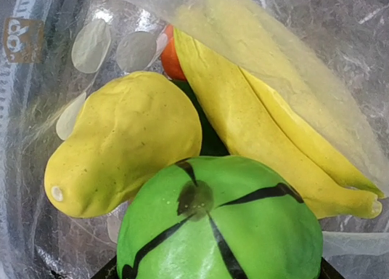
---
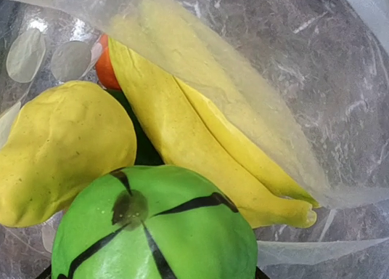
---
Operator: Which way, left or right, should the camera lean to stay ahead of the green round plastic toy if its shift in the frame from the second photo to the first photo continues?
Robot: right
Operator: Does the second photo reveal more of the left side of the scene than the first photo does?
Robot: no
